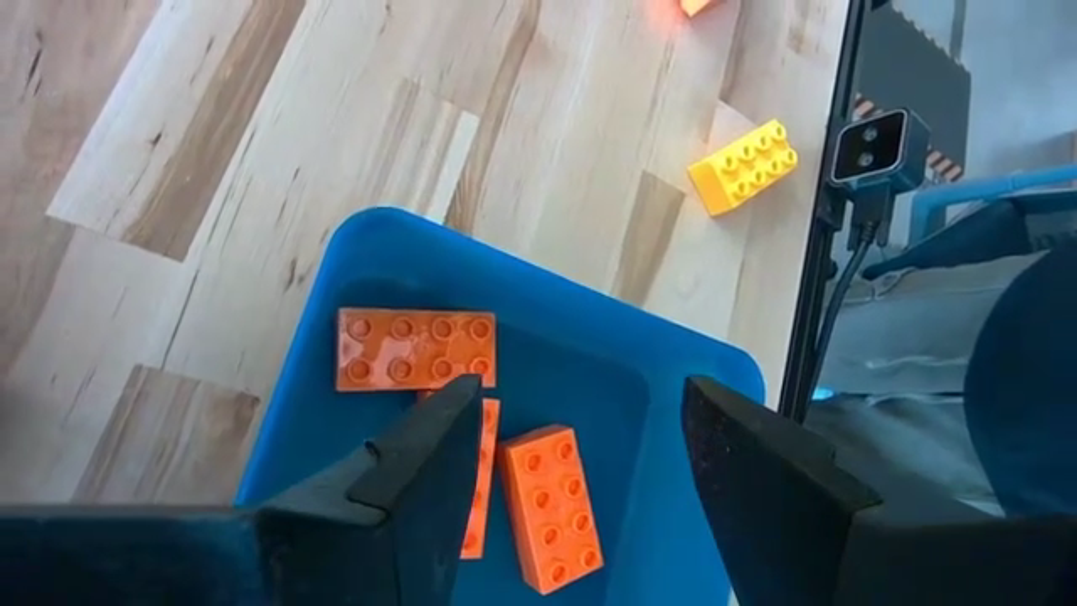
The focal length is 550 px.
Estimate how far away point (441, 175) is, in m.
0.25
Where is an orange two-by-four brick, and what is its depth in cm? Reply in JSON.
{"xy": [556, 532], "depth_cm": 23.2}
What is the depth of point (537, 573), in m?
0.23
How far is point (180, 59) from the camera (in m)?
0.21
